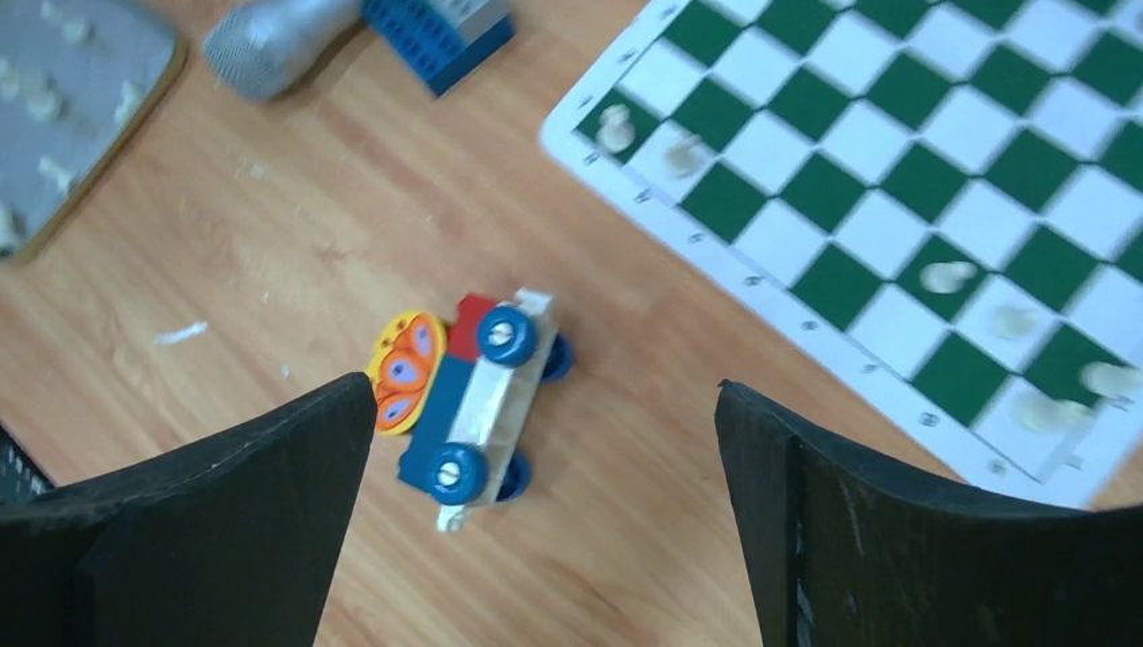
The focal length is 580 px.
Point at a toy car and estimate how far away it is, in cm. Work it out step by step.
Pixel: (458, 376)
Opposite edges: (399, 433), (570, 367)
Size in pixels = sqrt((570 - 399)^2 + (433 - 367)^2) = 183 px
Actual size ≈ 8.9 cm
Depth = focal length * actual size / size in pixels = 580 * 8.9 / 183 = 28.2 cm
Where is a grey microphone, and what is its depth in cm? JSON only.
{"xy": [263, 46], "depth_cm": 31.8}
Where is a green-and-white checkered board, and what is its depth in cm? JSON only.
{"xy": [918, 128], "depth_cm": 30.9}
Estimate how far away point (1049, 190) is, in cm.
29.7
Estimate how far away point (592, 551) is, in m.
0.293
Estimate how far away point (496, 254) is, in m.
0.324
